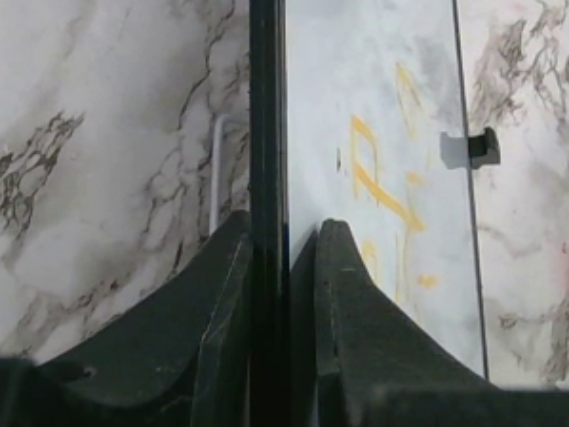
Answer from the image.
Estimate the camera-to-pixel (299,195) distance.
14 cm

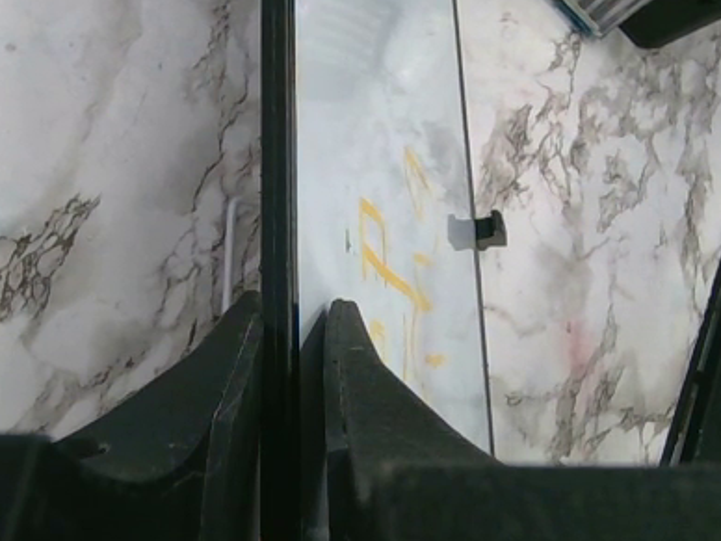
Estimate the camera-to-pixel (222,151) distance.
37 cm

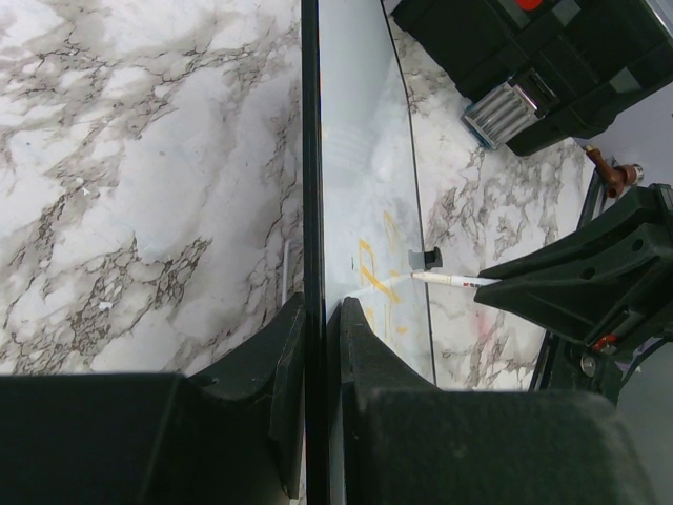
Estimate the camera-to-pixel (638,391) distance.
57 cm

